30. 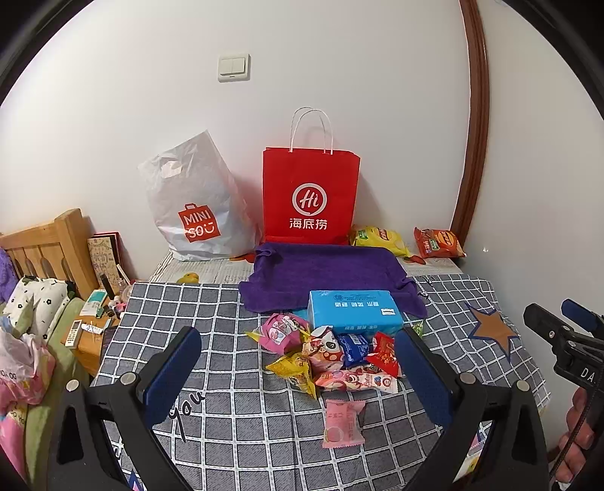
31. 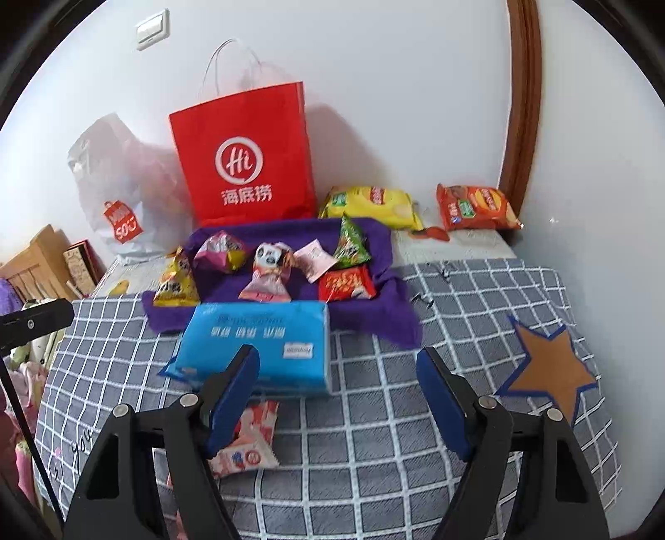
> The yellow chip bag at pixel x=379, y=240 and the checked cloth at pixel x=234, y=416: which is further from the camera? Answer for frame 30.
The yellow chip bag.
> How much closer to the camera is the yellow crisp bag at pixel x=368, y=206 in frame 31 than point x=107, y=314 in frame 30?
121 mm.
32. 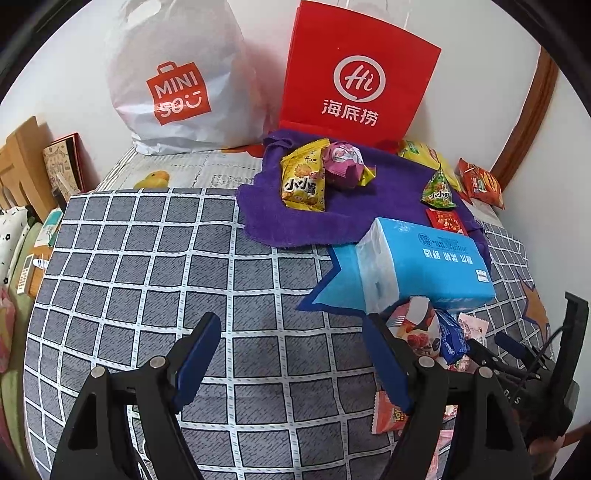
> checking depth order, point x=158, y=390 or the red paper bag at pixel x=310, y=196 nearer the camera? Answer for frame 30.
Point x=158, y=390.
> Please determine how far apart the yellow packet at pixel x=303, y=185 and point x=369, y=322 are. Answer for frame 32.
159 mm.
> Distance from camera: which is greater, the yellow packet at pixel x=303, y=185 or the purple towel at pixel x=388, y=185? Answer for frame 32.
The purple towel.
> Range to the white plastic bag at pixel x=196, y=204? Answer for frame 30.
483 mm.
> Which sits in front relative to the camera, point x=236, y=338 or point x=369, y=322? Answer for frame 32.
Point x=369, y=322.
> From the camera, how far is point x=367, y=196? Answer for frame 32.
311 mm.
